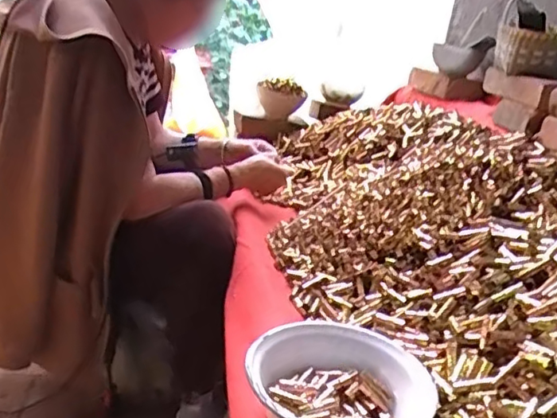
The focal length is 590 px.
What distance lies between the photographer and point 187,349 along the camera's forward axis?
1.223m

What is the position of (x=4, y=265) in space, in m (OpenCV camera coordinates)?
(-0.539, 0.111, 1.132)

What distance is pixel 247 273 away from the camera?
924mm

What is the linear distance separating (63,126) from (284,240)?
0.430 m

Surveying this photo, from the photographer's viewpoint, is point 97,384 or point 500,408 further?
point 97,384

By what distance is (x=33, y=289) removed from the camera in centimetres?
113.5

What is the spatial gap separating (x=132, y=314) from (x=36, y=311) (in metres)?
0.192

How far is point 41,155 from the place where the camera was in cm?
99.5

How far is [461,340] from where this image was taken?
64.8 cm

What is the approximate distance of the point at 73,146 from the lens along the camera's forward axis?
1.041 meters

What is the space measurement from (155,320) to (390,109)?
758 mm

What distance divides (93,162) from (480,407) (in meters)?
0.741

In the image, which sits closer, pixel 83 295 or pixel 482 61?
pixel 83 295

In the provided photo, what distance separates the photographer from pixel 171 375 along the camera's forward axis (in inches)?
49.42

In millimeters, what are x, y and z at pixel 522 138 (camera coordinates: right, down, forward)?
(439, -125, 1083)

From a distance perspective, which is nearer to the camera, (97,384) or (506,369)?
(506,369)

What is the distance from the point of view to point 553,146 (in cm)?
102.1

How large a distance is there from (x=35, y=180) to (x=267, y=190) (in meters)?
0.449

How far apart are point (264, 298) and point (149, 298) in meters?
0.382

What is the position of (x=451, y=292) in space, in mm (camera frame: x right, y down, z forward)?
(215, 105, 729)

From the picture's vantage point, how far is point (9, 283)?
114.1 cm

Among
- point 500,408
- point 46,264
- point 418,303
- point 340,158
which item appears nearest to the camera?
point 500,408

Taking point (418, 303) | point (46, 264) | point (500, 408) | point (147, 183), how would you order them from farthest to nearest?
1. point (46, 264)
2. point (147, 183)
3. point (418, 303)
4. point (500, 408)
